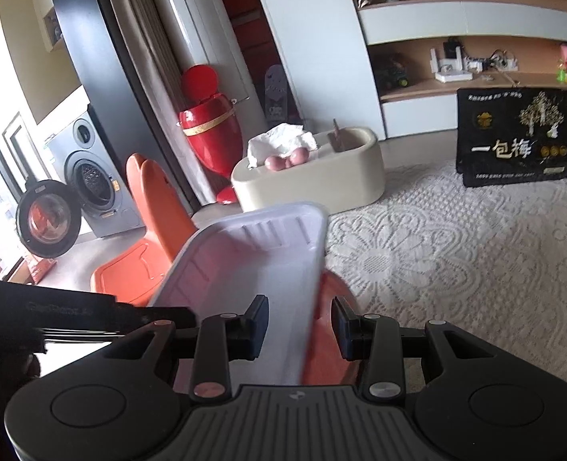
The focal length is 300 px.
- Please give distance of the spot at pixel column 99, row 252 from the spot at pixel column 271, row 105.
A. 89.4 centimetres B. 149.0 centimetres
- B.
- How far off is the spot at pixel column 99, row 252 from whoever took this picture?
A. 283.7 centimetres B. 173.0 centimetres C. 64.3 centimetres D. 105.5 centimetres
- B.
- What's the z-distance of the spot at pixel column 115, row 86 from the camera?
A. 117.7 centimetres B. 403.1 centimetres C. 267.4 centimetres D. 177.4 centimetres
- A.
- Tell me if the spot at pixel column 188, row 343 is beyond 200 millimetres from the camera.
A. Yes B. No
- B.
